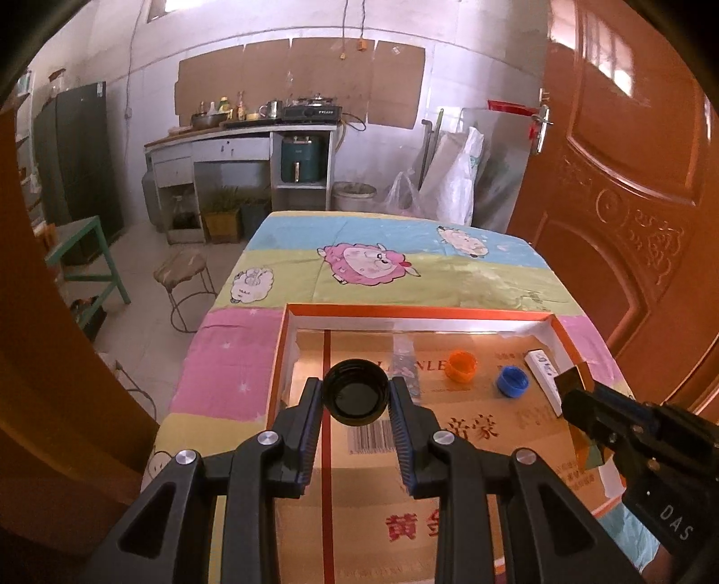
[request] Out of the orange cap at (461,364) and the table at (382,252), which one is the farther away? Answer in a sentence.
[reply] The table lies farther out.
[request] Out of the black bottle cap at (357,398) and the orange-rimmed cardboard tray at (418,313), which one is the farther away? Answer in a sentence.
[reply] The orange-rimmed cardboard tray lies farther out.
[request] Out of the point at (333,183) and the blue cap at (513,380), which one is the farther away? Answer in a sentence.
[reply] The point at (333,183) lies farther out.
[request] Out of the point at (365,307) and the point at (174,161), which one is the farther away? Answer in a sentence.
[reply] The point at (174,161) lies farther out.
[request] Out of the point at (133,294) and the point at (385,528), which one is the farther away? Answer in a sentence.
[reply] The point at (133,294) lies farther out.
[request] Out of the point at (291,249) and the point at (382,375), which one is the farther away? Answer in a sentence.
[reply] The point at (291,249) lies farther out.
